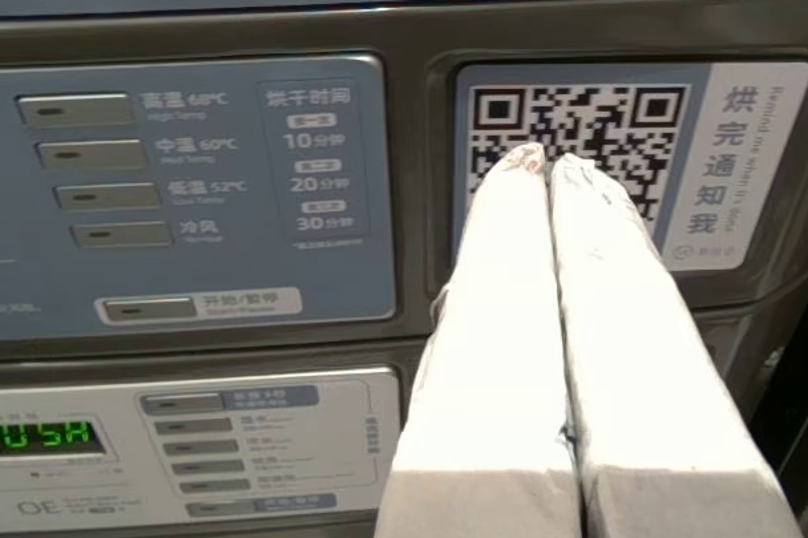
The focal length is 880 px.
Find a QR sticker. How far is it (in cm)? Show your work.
Location: (600, 121)
Opposite edges: (470, 121), (674, 159)
Span in the image = sqrt((674 - 470)**2 + (159 - 121)**2) = 208 px
Physical span ~ 6.4 cm
Depth = focal length * physical span / span in the image = 880 * 6.4 / 208 = 27.1 cm
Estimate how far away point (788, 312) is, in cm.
35.0
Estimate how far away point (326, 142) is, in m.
0.240
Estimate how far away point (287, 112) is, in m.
0.231
